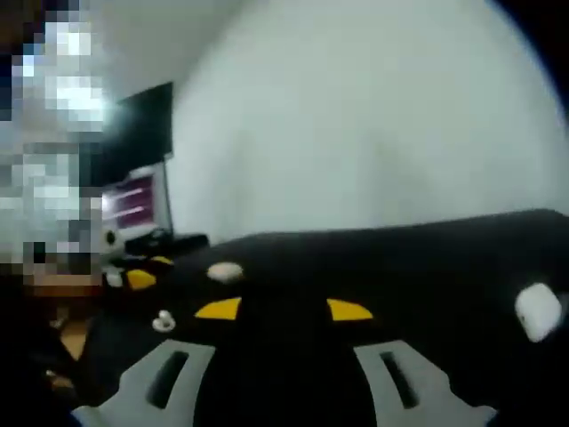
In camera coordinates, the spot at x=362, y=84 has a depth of 43.4 cm.
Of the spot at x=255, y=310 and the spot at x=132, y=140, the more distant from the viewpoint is the spot at x=132, y=140.
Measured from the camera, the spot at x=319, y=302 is 18.1 cm away.
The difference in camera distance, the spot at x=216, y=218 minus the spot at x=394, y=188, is 69.6 cm.
